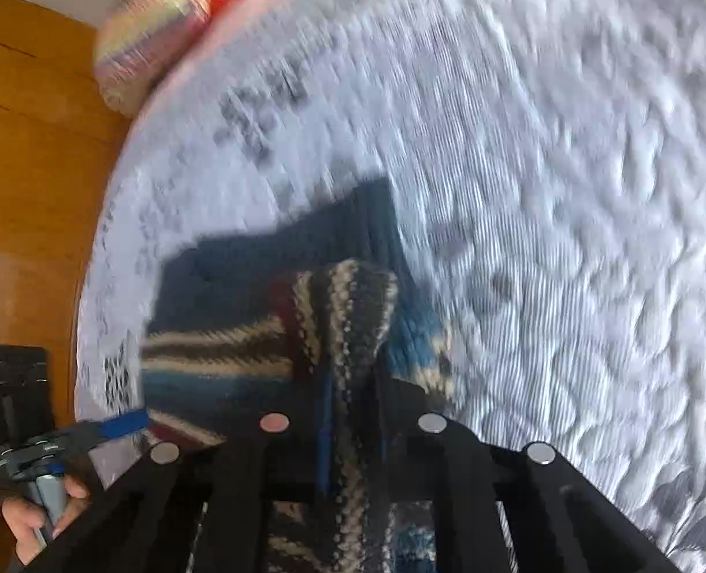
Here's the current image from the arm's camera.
sensor-to-point at (252, 19) distance:
0.404 m
distance camera to the point at (473, 61):
0.156 m
closer: the point at (285, 163) or the point at (274, 17):
the point at (285, 163)
the point at (402, 399) distance from lens:
0.094 m
